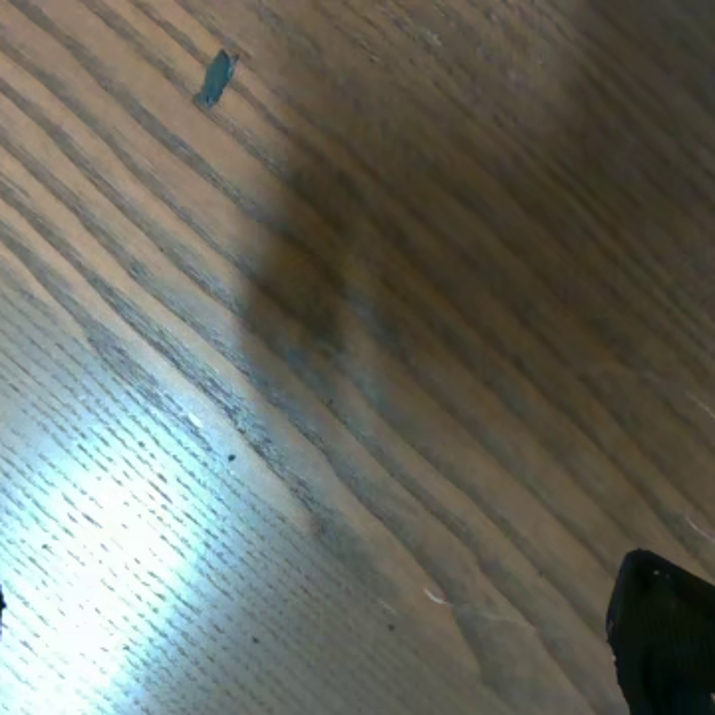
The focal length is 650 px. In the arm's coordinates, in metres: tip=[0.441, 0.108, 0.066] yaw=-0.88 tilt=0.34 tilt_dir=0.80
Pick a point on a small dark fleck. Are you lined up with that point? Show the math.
Small dark fleck: at (219, 72)
Going straight down, the gripper lands at: (299, 448)
Offset right in the picture: about -0.021 m
Offset up in the picture: about 0.098 m
Picture right, in the arm's axes = (cos(yaw), sin(yaw)) = (cos(-0.88), sin(-0.88)) = (0.637, -0.771)
Picture up, in the arm's axes = (-sin(yaw), cos(yaw)) = (0.771, 0.637)
Move = offset right * picture right + offset up * picture up = -0.021 * (0.637, -0.771) + 0.098 * (0.771, 0.637) = (0.062, 0.079) m
Goal = tip + move = (0.441, 0.108) + (0.062, 0.079) = (0.503, 0.187) m
Length of the move = sqrt(0.062^2 + 0.079^2) = 0.100 m
Lined up (within 0.02 m)? 0.100 >= 0.02, so no
